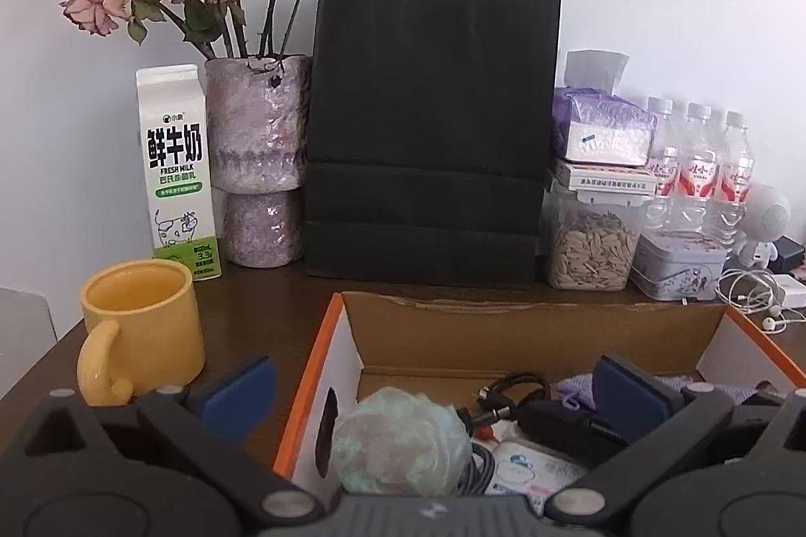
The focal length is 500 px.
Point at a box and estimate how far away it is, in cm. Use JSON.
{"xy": [444, 349], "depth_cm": 37.8}
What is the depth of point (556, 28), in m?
0.457
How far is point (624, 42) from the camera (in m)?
0.570
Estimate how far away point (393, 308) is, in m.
0.364
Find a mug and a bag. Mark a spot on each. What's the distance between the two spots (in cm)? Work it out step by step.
Mug: at (141, 310), depth ≈ 29.8 cm
Bag: at (432, 80), depth ≈ 49.1 cm
Gap in the image plane ≈ 29.2 cm
Depth gap = 49.1 - 29.8 = 19.3 cm
Straight-line distance = sqrt(gap in the image plane^2 + depth gap^2) = sqrt(29.2^2 + 19.3^2) = 35.0 cm
